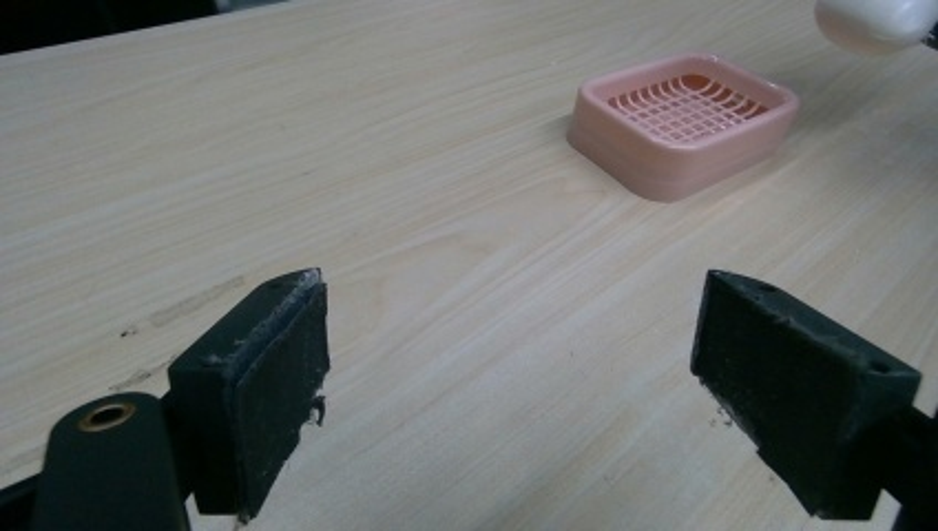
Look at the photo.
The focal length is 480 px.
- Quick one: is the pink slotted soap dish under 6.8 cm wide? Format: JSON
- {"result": false}
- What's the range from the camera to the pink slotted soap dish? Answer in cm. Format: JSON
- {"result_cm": 29.8}
